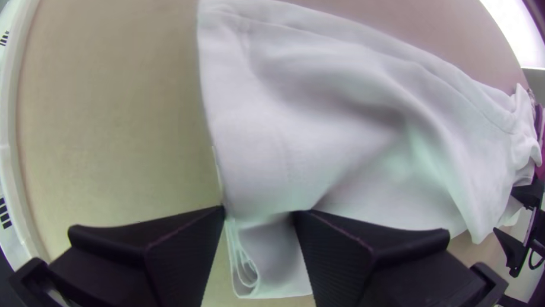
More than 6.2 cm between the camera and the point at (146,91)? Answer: Yep
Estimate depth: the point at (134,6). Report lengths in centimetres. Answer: 6.9
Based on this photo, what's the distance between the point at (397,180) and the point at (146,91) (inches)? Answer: 5.8
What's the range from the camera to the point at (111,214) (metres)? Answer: 0.092
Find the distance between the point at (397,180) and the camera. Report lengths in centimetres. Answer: 10.8
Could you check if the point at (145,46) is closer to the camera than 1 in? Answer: Nope
